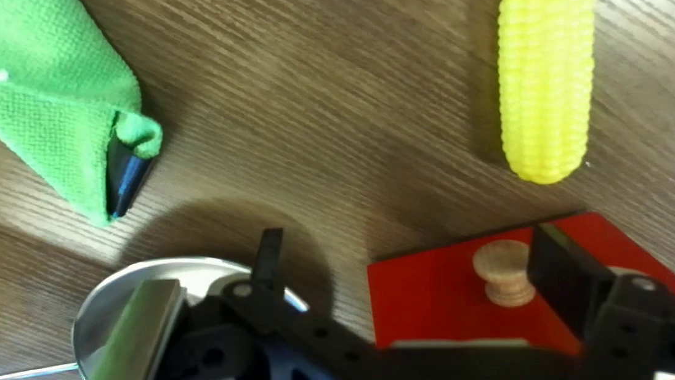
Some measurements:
1. For this image, determine the depth of the corn seen at x=544, y=88.
A: 165 mm
B: 78 mm
A
2. What depth does the camera see the point at x=140, y=9 at?
A: 189 mm
B: 365 mm
C: 705 mm
A
3. Report the depth value at the cloth seen at x=31, y=95.
A: 184 mm
B: 835 mm
C: 393 mm
D: 1778 mm
A
4. Estimate the distance between the camera and the round wooden knob seen at x=502, y=263.
A: 187 mm
B: 94 mm
A
5. Looking at this photo, what's the depth of the pan seen at x=113, y=297?
A: 449 mm
B: 869 mm
C: 232 mm
D: 1683 mm
C
6. Measured from the camera, is the point at x=674, y=300 farther than the point at x=616, y=2?
A: No
B: Yes
A
7. Could you estimate how far the point at x=269, y=342 is from the camera?
A: 23 mm
B: 46 mm
C: 93 mm
C
